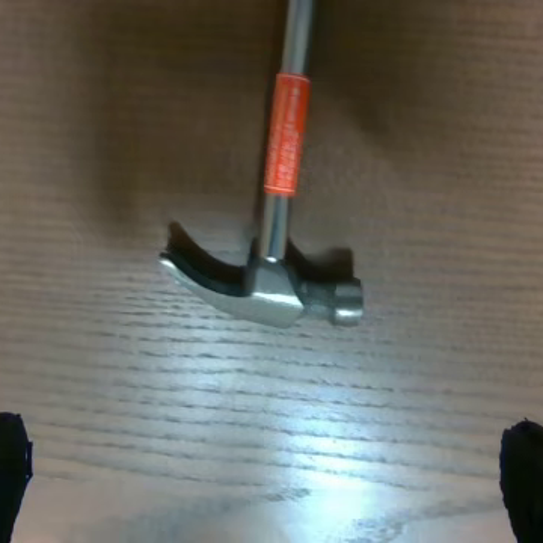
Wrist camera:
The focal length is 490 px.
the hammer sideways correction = Left by 0.2 cm
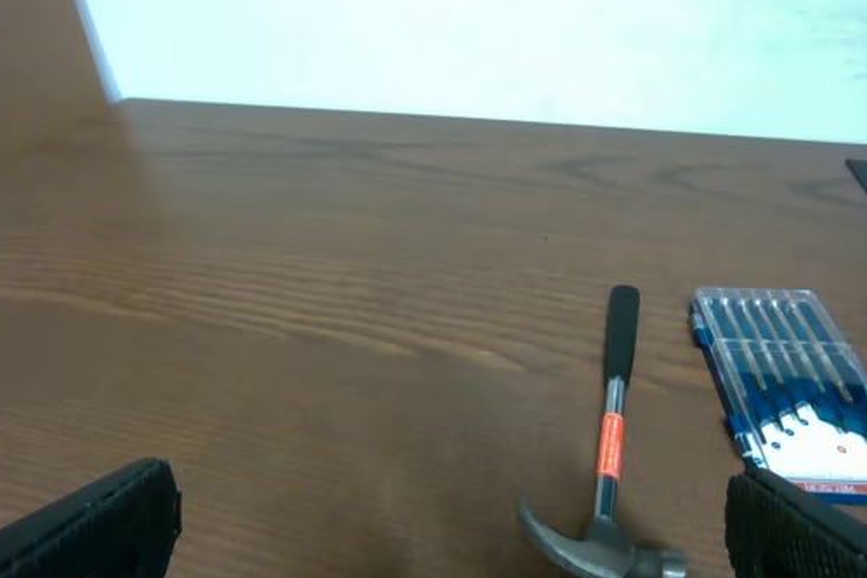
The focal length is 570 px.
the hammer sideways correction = Right by 5.6 cm
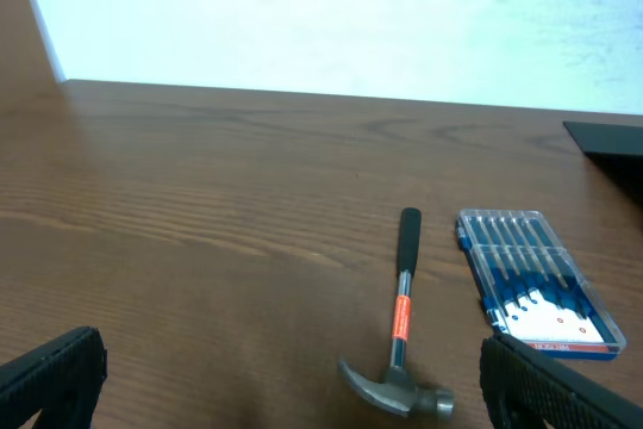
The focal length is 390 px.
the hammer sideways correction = Right by 5.6 cm
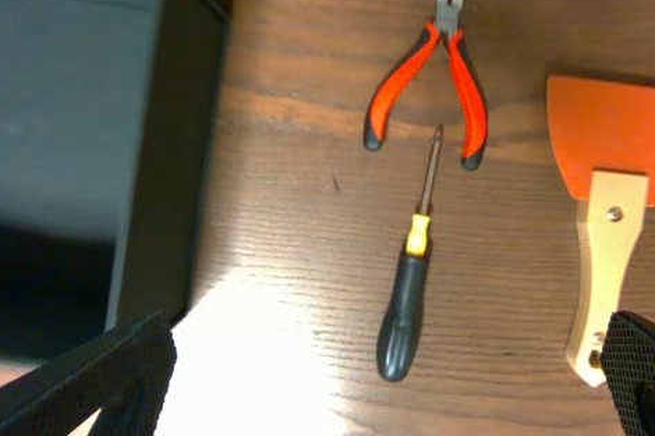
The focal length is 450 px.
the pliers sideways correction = Right by 3.2 cm
